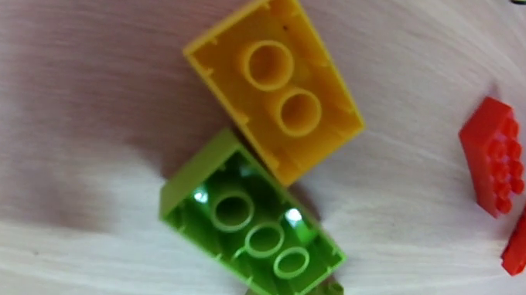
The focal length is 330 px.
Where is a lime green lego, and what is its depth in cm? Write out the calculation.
Pixel: (221, 201)
Edge pixels: (216, 259), (287, 191)
Span in the image = sqrt((287 - 216)^2 + (259 - 191)^2) = 98 px
Actual span ≈ 3.1 cm
Depth = focal length * actual span / span in the image = 330 * 3.1 / 98 = 10.4 cm
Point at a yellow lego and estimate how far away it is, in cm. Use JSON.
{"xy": [264, 61], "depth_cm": 8.4}
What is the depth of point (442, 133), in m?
0.124
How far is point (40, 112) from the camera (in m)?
0.095
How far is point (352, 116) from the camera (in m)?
0.089
